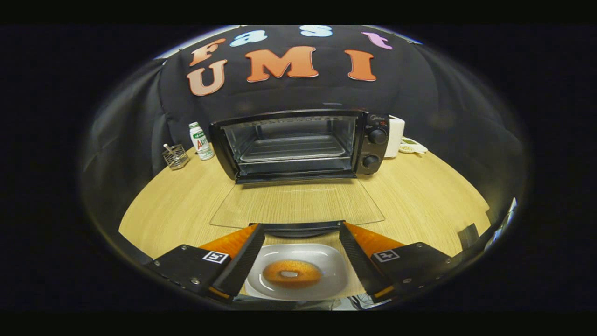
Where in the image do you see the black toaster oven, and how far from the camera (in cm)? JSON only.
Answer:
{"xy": [300, 145], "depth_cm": 39.6}

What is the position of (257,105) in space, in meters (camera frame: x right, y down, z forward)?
(-0.257, -0.451, 0.761)

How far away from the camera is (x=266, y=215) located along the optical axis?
0.889 feet

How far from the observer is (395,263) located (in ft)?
0.202

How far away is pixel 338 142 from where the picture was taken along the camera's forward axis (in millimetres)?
381

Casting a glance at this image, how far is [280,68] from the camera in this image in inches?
24.15

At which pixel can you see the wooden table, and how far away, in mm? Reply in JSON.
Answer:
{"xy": [419, 196], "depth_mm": 265}

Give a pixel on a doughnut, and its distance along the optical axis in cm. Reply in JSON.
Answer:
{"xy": [292, 273], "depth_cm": 16.5}

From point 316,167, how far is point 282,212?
13.5cm

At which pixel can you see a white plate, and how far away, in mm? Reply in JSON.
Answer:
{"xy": [326, 258], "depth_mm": 182}

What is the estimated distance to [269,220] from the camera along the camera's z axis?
0.262 metres

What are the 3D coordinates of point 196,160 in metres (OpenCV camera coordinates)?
(-0.474, -0.069, 0.557)

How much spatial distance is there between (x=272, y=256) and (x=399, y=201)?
0.266m

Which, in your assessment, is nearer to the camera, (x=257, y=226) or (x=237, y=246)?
(x=237, y=246)

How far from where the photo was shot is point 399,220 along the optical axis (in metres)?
0.223

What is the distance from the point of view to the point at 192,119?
79.2 centimetres

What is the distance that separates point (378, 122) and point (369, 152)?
7.7cm

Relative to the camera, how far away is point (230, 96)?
713 millimetres

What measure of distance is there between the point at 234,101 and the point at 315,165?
75.2 centimetres

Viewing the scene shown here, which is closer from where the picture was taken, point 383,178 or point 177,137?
point 383,178

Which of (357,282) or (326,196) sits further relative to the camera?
(326,196)
